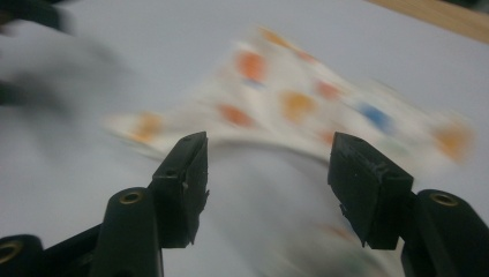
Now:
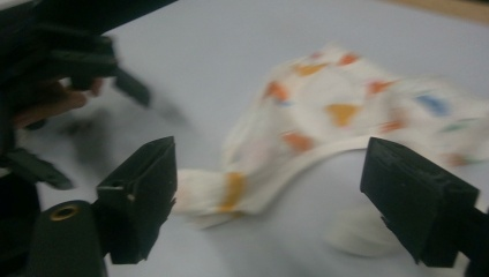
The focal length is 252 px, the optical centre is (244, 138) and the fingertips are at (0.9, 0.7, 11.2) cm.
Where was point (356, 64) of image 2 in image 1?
[317, 62]
